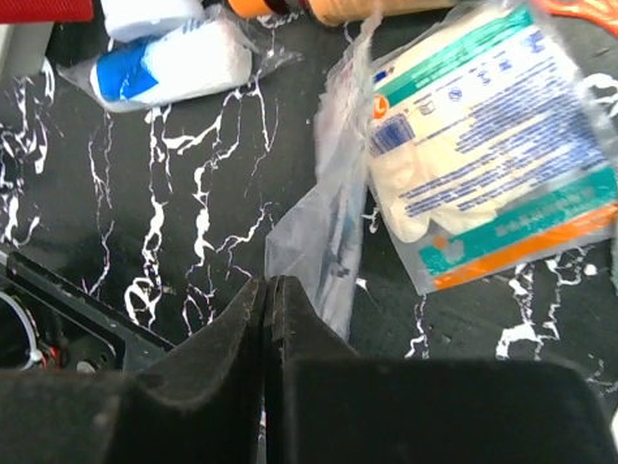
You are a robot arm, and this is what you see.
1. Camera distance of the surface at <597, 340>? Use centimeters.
About 20.9cm
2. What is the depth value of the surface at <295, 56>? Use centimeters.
About 23.7cm
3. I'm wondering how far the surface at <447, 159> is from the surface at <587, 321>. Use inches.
About 3.4in
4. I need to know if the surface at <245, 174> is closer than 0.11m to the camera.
No
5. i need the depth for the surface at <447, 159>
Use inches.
About 8.0in
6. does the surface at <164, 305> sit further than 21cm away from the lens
Yes
